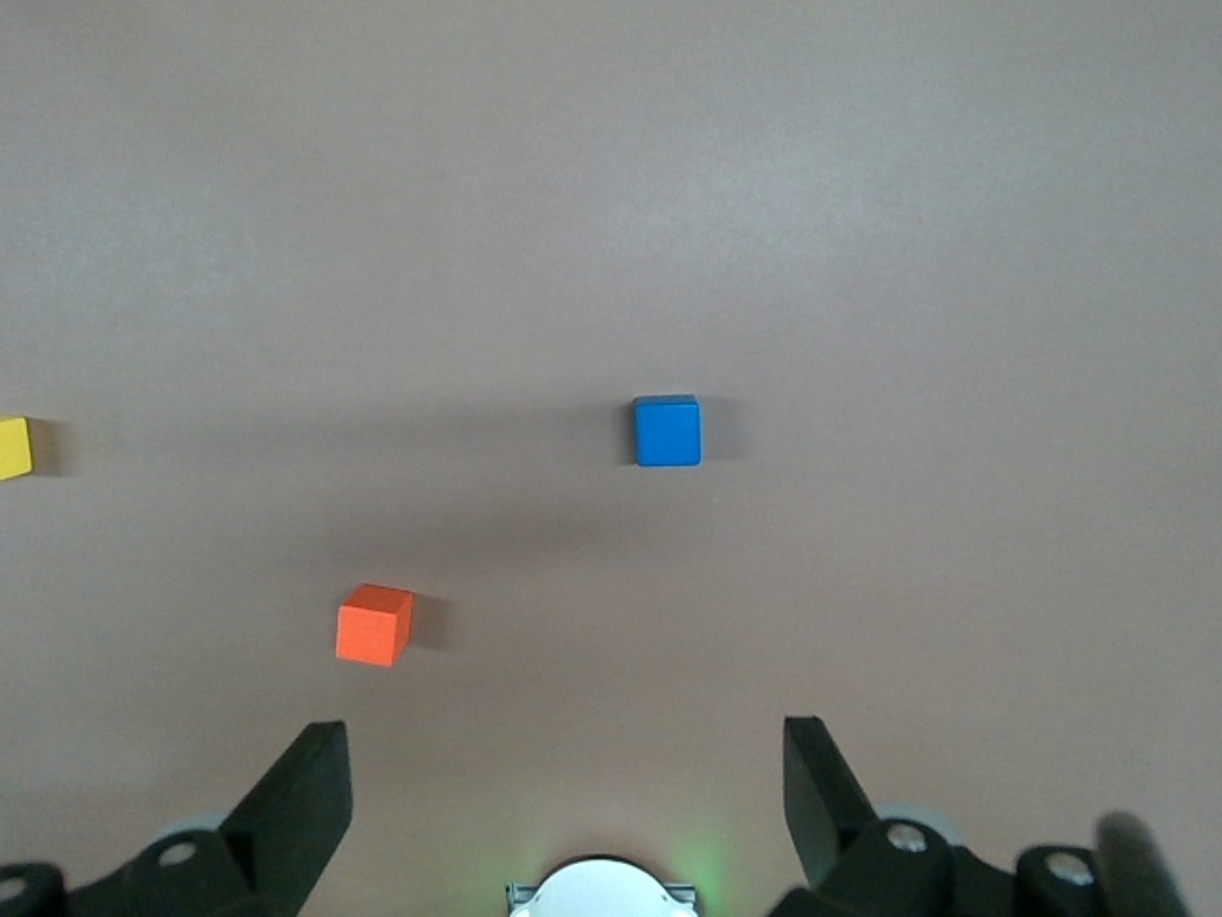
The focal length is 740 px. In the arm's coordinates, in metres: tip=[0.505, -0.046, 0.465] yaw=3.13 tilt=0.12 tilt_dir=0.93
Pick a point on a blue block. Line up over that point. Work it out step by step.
Blue block: pixel (667, 430)
Going straight down, the gripper lands at: (635, 421)
Error right in the picture ≈ 0.024 m
Error up in the picture ≈ -0.007 m
Picture right, in the arm's axes = (cos(yaw), sin(yaw)) = (cos(3.13), sin(3.13)) = (-1.000, 0.012)
Picture up, in the arm's axes = (-sin(yaw), cos(yaw)) = (-0.012, -1.000)
Move = error right · picture right + error up · picture up = 0.024 · (-1.000, 0.012) + (-0.007) · (-0.012, -1.000) = (-0.024, 0.007) m
New position = tip + move = (0.505, -0.046) + (-0.024, 0.007) = (0.481, -0.039) m
Distance to move = √((-0.024)² + 0.007²) = 0.025 m
Lined up before moving (within 0.02 m)? 0.025 ≥ 0.02, so no
